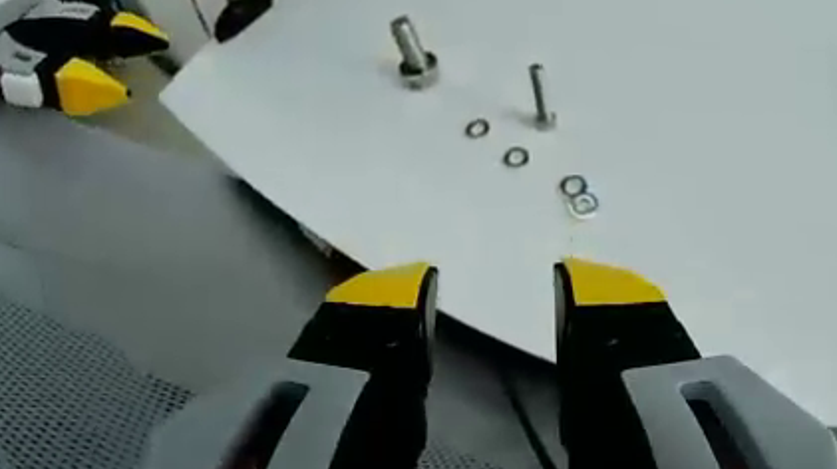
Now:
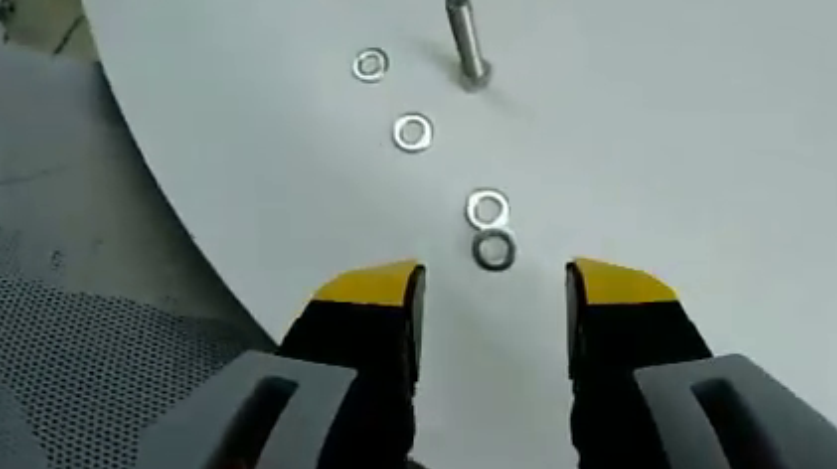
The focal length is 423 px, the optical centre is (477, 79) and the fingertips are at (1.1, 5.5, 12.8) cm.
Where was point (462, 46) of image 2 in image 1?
[540, 101]
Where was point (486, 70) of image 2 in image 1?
[553, 117]
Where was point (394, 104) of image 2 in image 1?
[499, 146]
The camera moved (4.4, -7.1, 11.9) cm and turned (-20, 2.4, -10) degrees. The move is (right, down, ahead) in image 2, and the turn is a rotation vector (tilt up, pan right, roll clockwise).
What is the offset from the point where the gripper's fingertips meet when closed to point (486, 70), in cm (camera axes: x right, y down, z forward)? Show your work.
In image 1: (553, 117)
Lens distortion: small
Corrected for the turn = (553, 117) rotated by (20, -2.4, 10) degrees = (542, -21)
Shift in y = -21 - 70 = -91 px
Pixels from centre = -21 - 79 = -100 px
Depth = (focal length × move down - pixels from centre × move ahead) / shift = (423 × (-7.1) - (-100) × 11.9) / (-91) = (-3003.3 - (-1190)) / (-91) = -1813.3 / (-91) = 19.9 cm
Right of the camera = (x - centre x) × depth / focal length = (486 - 477) × 19.9 / 423 = 0.4 cm
Down from the camera = (y - centre y) × depth / focal length = (70 - 79) × 19.9 / 423 = -0.4 cm
Offset = (right, down, depth) - fingertips = (0.4, -0.4, 19.9) - (1.1, 5.5, 12.8) = (-0.7, -5.9, 7.1) cm
If I closed now, would that point be between the fingertips? no
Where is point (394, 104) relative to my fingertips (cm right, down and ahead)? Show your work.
In image 1: (499, 146)
Lens distortion: small
Corrected for the turn = (499, 146) rotated by (20, -2.4, 10) degrees = (482, -1)
Shift in y = -1 - 104 = -105 px
Pixels from centre = -1 - 79 = -80 px
Depth = (focal length × move down - pixels from centre × move ahead) / shift = (423 × (-7.1) - (-80) × 11.9) / (-105) = (-3003.3 - (-952)) / (-105) = -2051.3 / (-105) = 19.5 cm
Right of the camera = (x - centre x) × depth / focal length = (394 - 477) × 19.5 / 423 = -3.8 cm
Down from the camera = (y - centre y) × depth / focal length = (104 - 79) × 19.5 / 423 = 1.2 cm
Offset = (right, down, depth) - fingertips = (-3.8, 1.2, 19.5) - (1.1, 5.5, 12.8) = (-4.9, -4.3, 6.7) cm
If I closed now, would that point be between the fingertips? no
